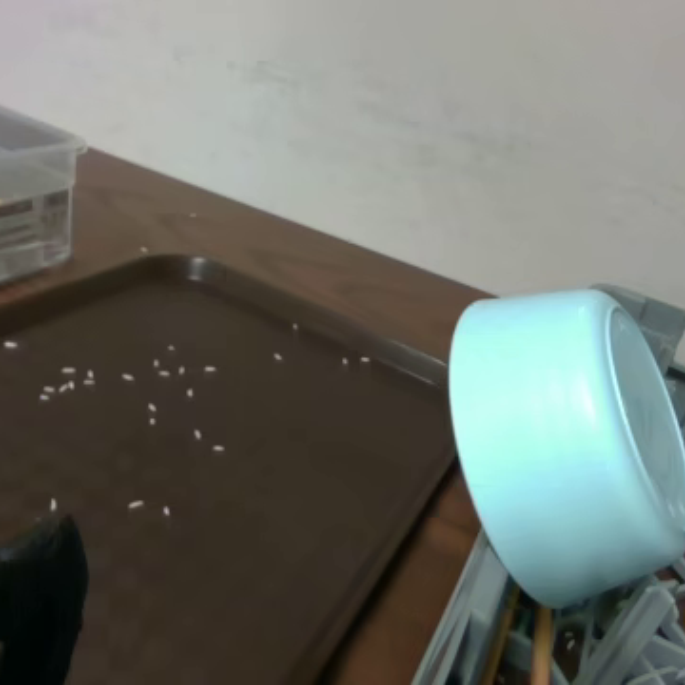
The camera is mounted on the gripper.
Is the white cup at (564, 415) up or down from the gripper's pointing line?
down
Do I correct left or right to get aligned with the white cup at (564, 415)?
right
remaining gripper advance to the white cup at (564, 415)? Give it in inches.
about 3.5in
